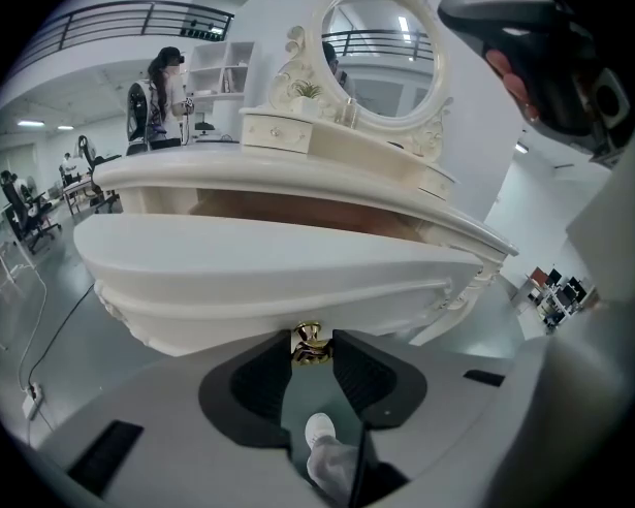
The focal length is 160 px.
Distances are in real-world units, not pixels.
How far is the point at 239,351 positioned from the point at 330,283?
0.206ft

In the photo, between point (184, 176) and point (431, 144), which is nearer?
point (184, 176)

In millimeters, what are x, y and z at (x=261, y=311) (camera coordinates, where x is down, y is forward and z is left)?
(34, 86, 33)

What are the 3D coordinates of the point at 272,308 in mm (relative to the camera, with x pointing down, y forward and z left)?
(32, 88, 27)

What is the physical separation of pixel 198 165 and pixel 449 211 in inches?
12.14

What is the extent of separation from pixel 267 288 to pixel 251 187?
0.09 metres

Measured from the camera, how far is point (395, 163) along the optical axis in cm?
42.5

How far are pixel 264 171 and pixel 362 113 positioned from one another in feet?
1.61

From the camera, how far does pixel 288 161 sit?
122mm

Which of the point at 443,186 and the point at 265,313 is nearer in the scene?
the point at 265,313

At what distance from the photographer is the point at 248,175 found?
113 millimetres

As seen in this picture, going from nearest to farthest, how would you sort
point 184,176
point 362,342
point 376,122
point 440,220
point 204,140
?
point 362,342
point 184,176
point 440,220
point 376,122
point 204,140

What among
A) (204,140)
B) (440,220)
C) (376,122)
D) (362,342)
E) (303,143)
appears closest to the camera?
(362,342)

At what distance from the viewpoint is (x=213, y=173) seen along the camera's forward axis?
10.6 centimetres

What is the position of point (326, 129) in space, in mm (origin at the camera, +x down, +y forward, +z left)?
(-313, 331, -24)

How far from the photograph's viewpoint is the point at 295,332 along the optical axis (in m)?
0.10

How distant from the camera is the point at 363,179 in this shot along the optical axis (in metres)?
0.14

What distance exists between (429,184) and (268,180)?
553 mm

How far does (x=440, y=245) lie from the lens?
23.7 cm

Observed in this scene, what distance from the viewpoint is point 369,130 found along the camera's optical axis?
16.22 inches

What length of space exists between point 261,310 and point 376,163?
520 millimetres

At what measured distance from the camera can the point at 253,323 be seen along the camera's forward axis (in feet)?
0.30

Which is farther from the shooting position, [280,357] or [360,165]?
[360,165]
